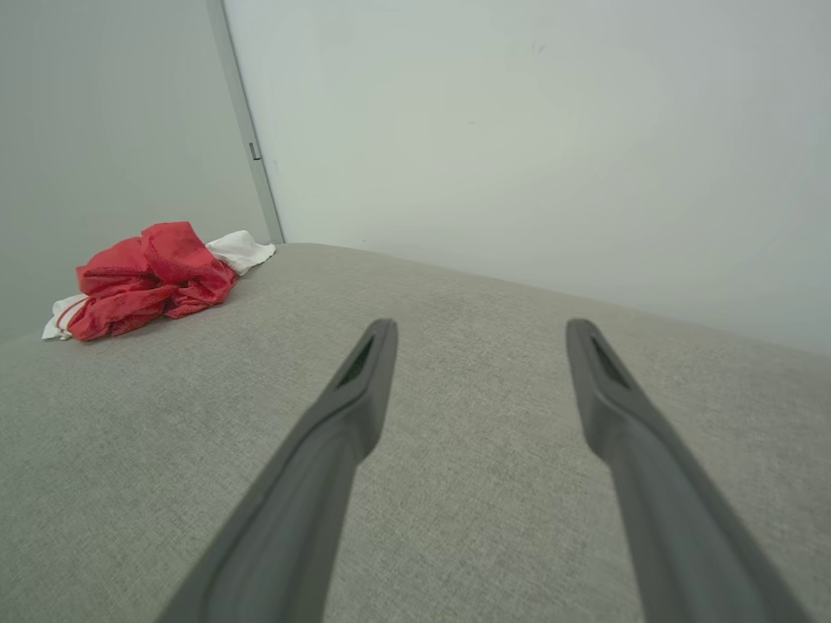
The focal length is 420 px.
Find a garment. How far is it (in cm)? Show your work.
Location: (159, 275)
Edges: (142, 235), (164, 314)
Apparent size = √((164 − 142)² + (314 − 235)²) = 82 px
Actual size ≈ 8.1 cm
Distance = focal length × actual size / apparent size = 420 × 8.1 / 82 = 41.5 cm
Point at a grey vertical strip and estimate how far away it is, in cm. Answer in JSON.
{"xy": [271, 223], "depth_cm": 99.4}
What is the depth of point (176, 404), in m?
0.307
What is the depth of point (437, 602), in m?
0.184
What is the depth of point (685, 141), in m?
0.496
